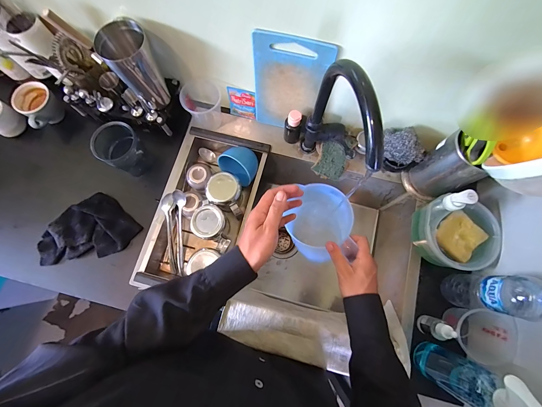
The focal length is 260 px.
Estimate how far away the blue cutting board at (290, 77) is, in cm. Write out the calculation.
Edge pixels: (281, 32), (281, 127)
True span ≈ 19.3 cm
Span in pixels = 127 − 32 = 95 px
Distance = focal length × true span / span in pixels = 260 × 19.3 / 95 = 52.8 cm
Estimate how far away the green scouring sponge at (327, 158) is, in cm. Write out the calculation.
Edge pixels: (337, 142), (324, 178)
True span ≈ 9.1 cm
Span in pixels = √((337 − 324)² + (178 − 142)²) = 38 px
Distance = focal length × true span / span in pixels = 260 × 9.1 / 38 = 62.3 cm
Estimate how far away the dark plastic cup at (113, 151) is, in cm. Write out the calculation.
Edge pixels: (117, 121), (117, 168)
True span ≈ 10.6 cm
Span in pixels = 168 − 121 = 47 px
Distance = focal length × true span / span in pixels = 260 × 10.6 / 47 = 58.6 cm
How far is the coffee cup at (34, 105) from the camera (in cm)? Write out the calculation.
Edge pixels: (21, 84), (58, 123)
True span ≈ 13.1 cm
Span in pixels = √((58 − 21)² + (123 − 84)²) = 54 px
Distance = focal length × true span / span in pixels = 260 × 13.1 / 54 = 63.1 cm
